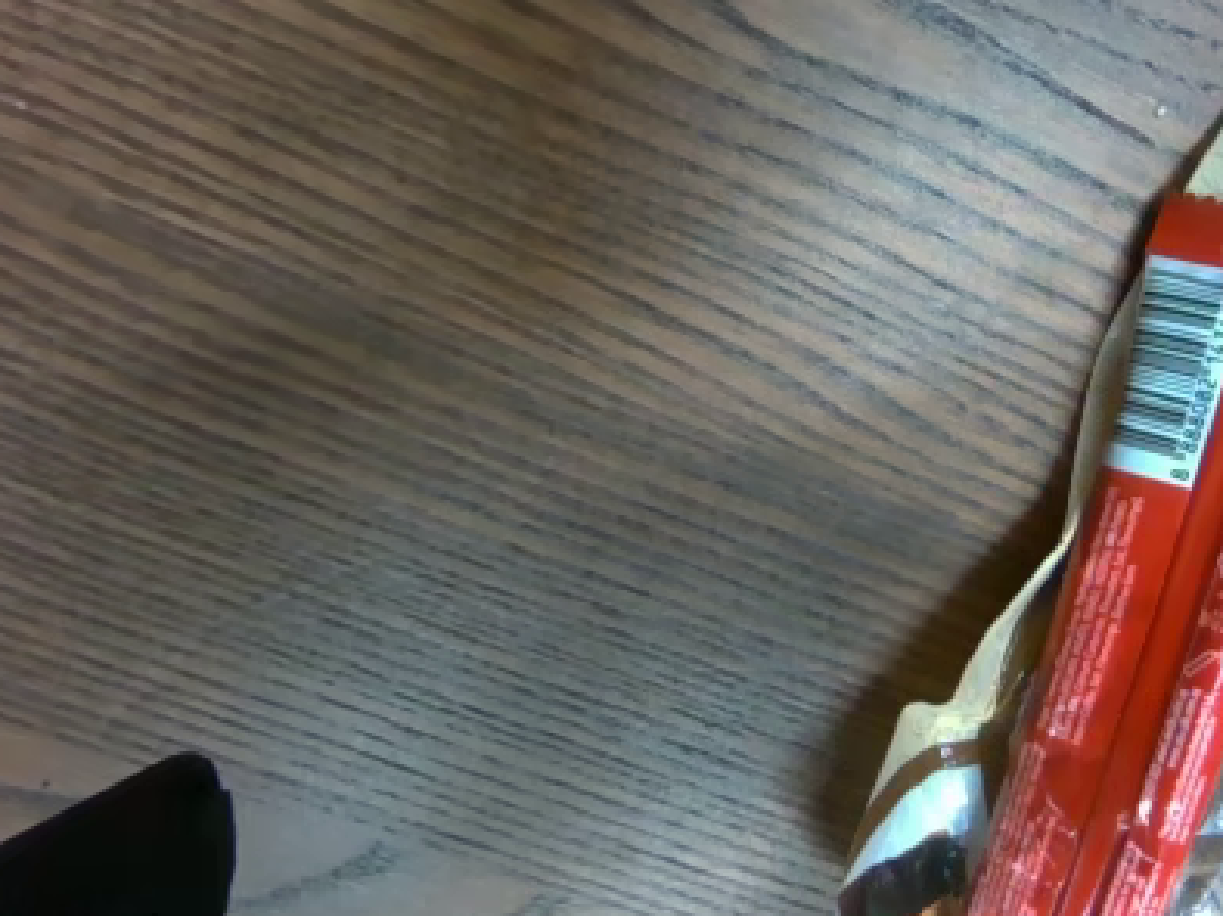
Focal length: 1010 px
1. A vertical line starts at the photo's centre and slides sideways. To reach a side edge without ever crossing the barcode, which way should it slide, left or right?
[A] left [B] right
A
2. For someone standing behind the camera and looking the same way, is the barcode to their left or right?
[A] left [B] right
B
